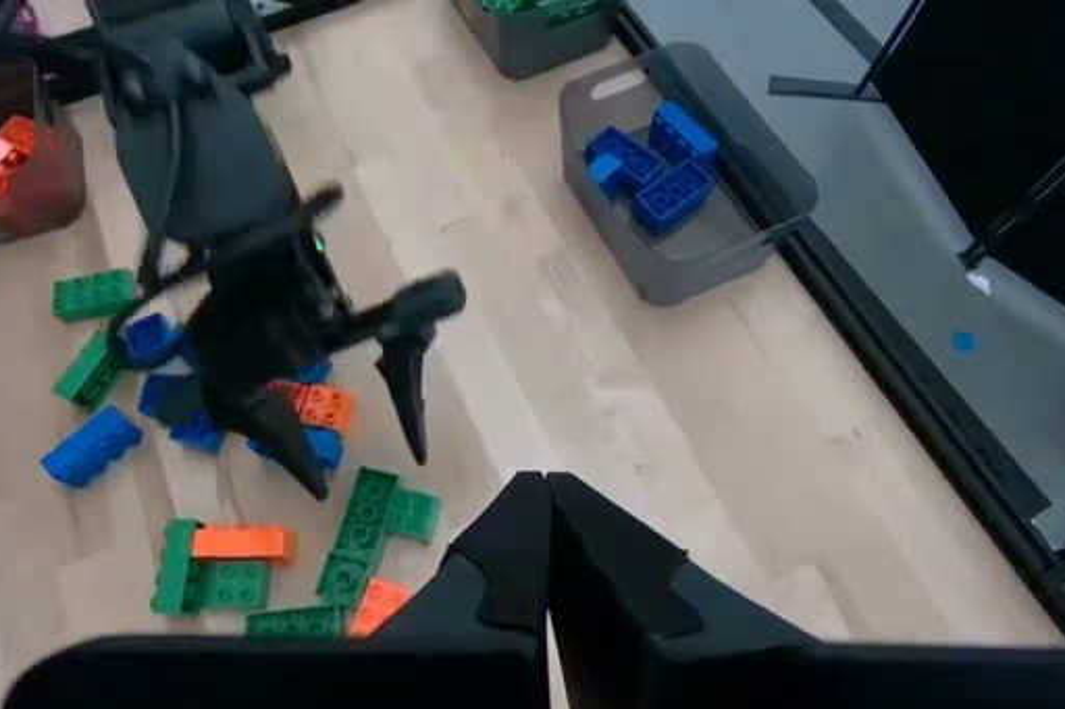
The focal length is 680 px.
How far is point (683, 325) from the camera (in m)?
0.55
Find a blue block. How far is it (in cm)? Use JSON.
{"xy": [105, 435], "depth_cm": 50.4}
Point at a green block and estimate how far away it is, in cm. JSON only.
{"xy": [92, 298], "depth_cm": 56.5}
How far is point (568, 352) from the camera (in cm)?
54.9
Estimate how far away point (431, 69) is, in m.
0.68
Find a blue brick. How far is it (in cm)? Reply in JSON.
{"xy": [683, 142], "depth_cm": 58.5}
